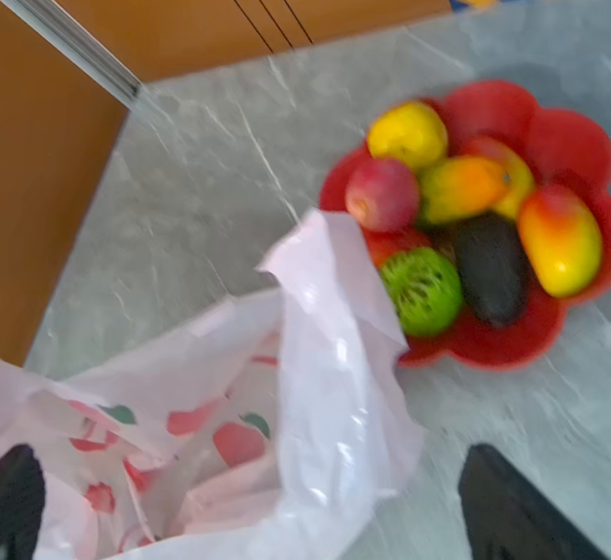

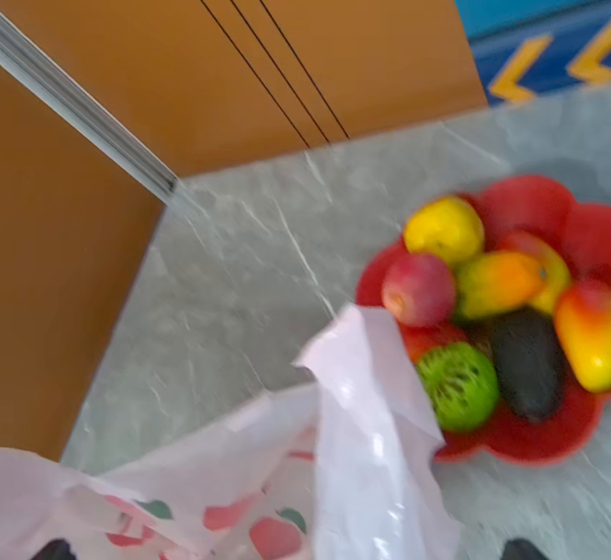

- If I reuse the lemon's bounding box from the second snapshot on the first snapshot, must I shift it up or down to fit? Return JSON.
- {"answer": "up"}
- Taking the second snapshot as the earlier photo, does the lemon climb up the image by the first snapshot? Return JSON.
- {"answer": "yes"}
